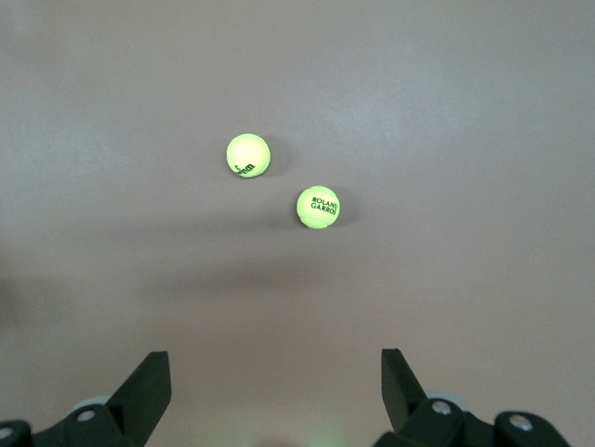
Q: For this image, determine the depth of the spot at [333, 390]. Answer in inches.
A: About 26.3 inches from the camera.
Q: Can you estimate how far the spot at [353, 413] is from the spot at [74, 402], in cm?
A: Approximately 54.8 centimetres.
